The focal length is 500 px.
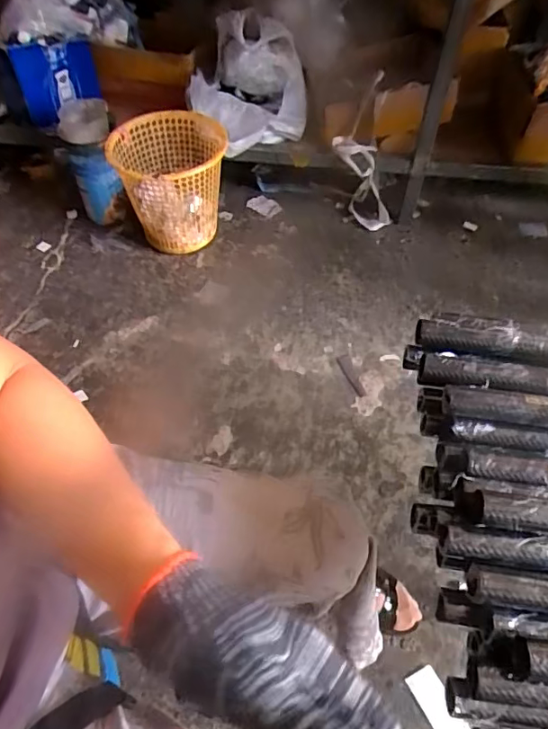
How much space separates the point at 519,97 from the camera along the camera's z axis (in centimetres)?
132.3

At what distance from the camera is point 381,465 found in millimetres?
972

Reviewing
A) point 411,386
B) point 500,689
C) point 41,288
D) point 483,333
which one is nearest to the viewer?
point 500,689

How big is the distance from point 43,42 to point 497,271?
4.046ft

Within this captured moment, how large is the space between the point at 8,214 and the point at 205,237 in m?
0.56

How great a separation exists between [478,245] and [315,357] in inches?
25.35

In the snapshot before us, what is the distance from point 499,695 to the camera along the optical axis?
28.7cm

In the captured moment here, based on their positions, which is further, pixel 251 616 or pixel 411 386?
pixel 411 386

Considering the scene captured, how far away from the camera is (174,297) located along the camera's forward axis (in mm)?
1246

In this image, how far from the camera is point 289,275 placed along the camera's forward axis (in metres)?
1.30

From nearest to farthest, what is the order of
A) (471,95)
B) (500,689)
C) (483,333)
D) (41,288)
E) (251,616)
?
(251,616) → (500,689) → (483,333) → (41,288) → (471,95)

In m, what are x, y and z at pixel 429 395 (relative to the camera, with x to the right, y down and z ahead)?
(0.130, 0.027, 0.430)

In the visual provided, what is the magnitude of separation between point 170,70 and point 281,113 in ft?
1.06

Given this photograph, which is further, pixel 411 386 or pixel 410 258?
pixel 410 258

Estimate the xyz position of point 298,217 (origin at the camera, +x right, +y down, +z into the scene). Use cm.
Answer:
(6.6, -41.3, 144.8)

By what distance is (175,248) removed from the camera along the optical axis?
4.307 feet

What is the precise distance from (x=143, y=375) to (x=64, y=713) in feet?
2.45

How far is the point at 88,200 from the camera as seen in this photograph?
1354 mm

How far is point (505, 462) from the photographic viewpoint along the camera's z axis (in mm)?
350

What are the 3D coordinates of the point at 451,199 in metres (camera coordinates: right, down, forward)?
(0.492, -0.460, 1.459)

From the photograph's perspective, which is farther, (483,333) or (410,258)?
(410,258)

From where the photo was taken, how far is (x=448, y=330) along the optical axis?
1.472 feet

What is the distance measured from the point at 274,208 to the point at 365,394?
652mm
